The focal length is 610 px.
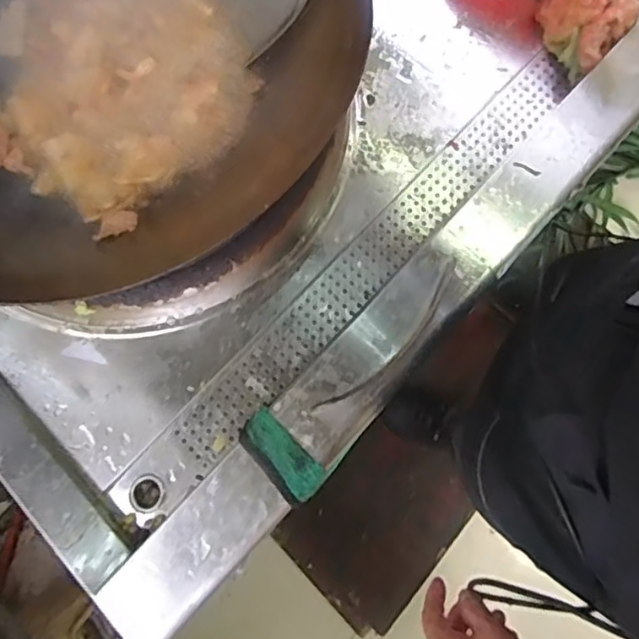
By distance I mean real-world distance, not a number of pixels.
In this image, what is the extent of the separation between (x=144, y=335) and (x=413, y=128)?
35.8cm

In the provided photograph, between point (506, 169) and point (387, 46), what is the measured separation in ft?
0.64

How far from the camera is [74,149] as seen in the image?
0.55 metres

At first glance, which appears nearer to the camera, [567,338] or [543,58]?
[567,338]

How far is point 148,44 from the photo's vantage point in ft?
1.83

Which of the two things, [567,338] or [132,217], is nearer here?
[567,338]

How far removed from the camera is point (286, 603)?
1502 millimetres

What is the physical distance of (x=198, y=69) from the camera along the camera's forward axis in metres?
0.55

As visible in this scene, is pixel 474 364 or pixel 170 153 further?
pixel 474 364

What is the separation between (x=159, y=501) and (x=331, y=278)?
262 millimetres

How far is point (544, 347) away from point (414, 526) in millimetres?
993

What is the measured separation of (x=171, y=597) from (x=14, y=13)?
0.57m

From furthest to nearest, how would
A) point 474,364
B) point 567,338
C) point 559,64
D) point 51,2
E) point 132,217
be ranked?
point 474,364
point 559,64
point 51,2
point 132,217
point 567,338

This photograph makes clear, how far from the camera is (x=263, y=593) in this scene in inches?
58.52

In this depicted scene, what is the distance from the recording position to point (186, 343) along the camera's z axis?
2.002 ft

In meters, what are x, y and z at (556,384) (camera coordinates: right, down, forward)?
(0.167, 0.041, 0.451)

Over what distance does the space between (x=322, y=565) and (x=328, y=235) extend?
0.92 meters

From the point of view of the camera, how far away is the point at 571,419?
0.42m

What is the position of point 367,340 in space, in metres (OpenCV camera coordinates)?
(0.044, 0.015, 0.580)

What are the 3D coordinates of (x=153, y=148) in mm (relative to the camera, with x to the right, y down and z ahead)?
(-155, -161, 543)

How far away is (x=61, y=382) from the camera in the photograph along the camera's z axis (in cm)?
60.5

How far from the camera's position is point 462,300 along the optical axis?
587 mm

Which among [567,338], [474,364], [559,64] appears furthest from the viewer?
[474,364]
